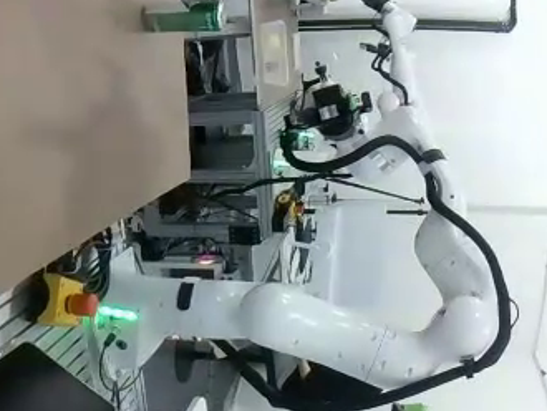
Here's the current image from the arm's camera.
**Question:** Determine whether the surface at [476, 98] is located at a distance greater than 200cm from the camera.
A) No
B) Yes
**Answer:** B

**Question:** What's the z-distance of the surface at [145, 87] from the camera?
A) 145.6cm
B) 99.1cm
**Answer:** B

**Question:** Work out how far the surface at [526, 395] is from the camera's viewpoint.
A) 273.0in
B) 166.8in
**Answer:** B

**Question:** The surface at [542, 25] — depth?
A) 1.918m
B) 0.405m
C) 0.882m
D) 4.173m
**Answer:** D

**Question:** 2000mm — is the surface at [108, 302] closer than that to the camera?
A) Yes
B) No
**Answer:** A

